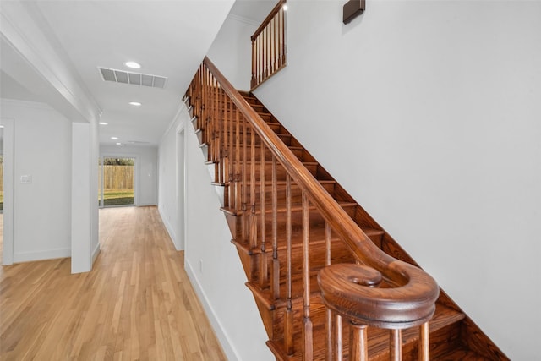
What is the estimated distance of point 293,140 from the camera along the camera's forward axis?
2.75 m

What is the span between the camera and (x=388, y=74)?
1.76 m

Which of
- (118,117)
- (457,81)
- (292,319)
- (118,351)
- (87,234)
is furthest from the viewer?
(118,117)

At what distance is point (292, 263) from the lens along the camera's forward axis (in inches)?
60.6

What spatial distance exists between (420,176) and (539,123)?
59 cm

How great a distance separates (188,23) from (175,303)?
8.33ft

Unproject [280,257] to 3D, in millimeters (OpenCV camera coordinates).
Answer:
(58, 461, 1520)

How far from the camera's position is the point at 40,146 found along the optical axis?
3.79 m

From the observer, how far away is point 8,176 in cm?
361

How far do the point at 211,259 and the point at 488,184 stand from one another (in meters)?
2.03

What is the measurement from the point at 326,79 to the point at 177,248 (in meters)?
3.65

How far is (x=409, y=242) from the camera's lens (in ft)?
5.47

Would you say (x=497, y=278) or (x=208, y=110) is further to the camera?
(x=208, y=110)

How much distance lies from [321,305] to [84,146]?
3600 mm

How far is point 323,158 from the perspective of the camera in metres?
2.38

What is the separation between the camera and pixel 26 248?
12.3ft

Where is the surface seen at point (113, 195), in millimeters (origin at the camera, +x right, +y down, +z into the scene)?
(-6274, 609, 10148)

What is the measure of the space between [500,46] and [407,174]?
78 centimetres

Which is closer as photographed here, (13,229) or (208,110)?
(208,110)

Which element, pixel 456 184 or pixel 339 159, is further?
pixel 339 159

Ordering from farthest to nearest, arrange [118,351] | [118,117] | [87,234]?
[118,117], [87,234], [118,351]

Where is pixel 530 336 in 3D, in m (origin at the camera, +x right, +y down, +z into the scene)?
(1.16, 0.70, 1.13)

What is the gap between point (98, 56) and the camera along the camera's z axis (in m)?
2.22
